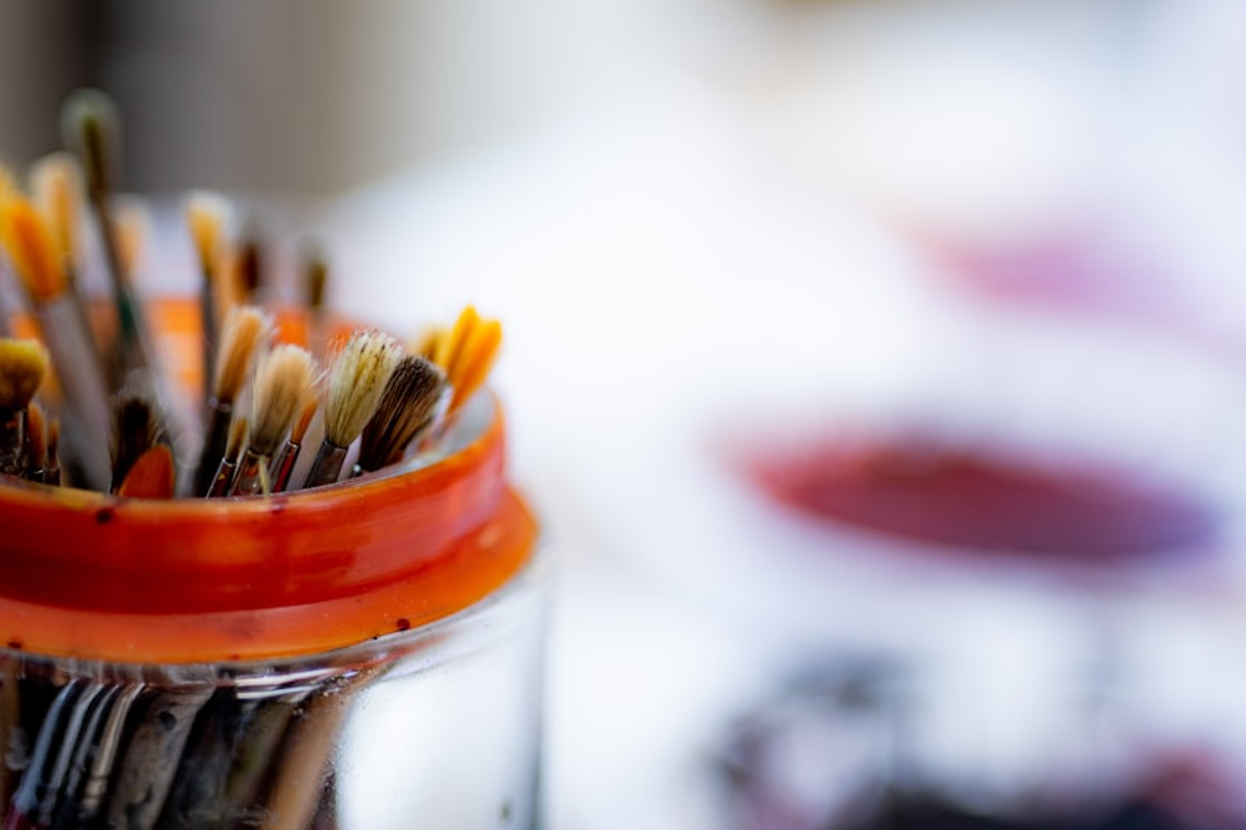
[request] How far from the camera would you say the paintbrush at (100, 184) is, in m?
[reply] 0.331m
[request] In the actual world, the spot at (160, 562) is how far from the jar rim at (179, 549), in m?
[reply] 0.003m
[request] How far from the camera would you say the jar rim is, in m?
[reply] 0.267m
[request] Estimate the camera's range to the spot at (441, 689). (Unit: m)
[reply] 0.286m
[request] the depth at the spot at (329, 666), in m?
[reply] 0.272m
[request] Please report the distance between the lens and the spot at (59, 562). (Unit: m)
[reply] 0.267m
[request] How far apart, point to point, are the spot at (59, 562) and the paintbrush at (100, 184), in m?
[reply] 0.081m
